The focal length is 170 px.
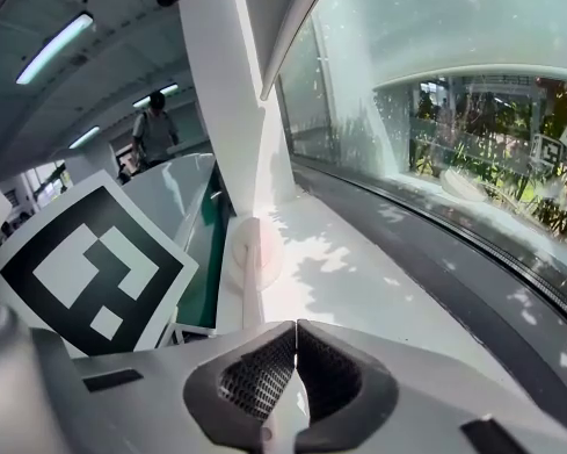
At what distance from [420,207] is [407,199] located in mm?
47

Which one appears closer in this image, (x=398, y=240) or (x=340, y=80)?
(x=398, y=240)

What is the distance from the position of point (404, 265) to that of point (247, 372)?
0.804ft

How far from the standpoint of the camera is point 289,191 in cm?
55.7

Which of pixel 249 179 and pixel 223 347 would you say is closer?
pixel 223 347

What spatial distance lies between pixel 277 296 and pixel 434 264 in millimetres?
210

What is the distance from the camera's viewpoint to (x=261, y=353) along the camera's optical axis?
7.1 centimetres

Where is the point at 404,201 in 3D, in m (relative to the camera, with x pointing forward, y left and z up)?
(0.295, -0.232, 0.051)

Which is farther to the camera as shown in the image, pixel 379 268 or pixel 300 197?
pixel 300 197

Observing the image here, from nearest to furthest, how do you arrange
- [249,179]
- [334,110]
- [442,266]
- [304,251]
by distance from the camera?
[442,266] → [304,251] → [249,179] → [334,110]

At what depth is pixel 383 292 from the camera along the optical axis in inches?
7.96

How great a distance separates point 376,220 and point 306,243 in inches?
5.44

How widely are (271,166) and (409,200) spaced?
1.241ft

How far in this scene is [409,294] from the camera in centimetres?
18.5

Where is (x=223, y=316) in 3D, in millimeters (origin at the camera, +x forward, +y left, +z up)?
(231, 88, -128)

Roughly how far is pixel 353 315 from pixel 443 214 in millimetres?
226

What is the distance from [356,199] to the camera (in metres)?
0.355

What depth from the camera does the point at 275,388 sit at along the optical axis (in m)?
0.078

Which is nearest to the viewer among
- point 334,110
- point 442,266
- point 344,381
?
point 344,381

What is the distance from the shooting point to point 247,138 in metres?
0.464

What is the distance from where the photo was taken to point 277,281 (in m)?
0.269

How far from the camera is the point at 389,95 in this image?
0.427 meters

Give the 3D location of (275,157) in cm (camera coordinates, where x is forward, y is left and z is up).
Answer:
(50.3, 2.5, 20.6)
